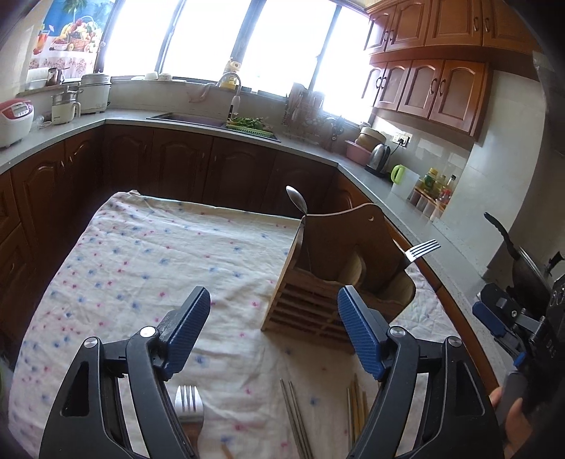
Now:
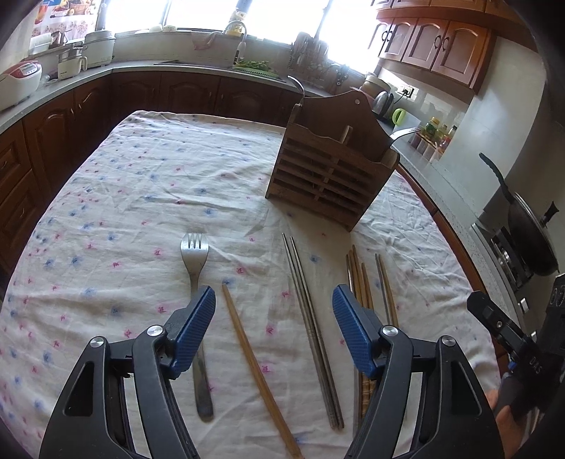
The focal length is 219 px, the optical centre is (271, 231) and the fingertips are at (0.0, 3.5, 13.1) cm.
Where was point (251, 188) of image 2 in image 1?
[245, 320]
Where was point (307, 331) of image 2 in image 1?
out of view
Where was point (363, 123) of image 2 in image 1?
[375, 246]
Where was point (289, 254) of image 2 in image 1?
[288, 402]
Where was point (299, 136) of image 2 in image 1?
[301, 283]
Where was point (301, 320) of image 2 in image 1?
out of view
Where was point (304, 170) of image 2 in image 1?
[305, 311]
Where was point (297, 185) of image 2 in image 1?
[296, 323]
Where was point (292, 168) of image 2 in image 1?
[292, 310]
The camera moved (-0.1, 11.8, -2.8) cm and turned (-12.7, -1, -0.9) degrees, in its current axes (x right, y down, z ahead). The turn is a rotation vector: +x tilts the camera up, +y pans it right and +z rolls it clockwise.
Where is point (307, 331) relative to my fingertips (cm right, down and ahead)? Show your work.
Match in image 1: out of view, so can't triangulate
Estimated depth ≈ 19.0 cm
Right of the camera ≈ 3.4 cm
Down from the camera ≈ 9.5 cm
Offset = (right, down, depth) − fingertips = (3.4, 9.5, 19.0) − (0.0, 3.5, 13.1) = (3.4, 6.0, 5.9) cm
Would the fingertips close on that exact spot? no
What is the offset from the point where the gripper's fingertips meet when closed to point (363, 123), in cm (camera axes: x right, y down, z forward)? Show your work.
Match in image 1: (375, 246)
Lens distortion: too large to triangulate
Estimated depth ≈ 26.3 cm
Right of the camera ≈ 13.0 cm
Down from the camera ≈ -15.4 cm
Offset = (right, down, depth) − fingertips = (13.0, -15.4, 26.3) − (0.0, 3.5, 13.1) = (13.0, -18.9, 13.2) cm
Would the fingertips close on that exact spot? no
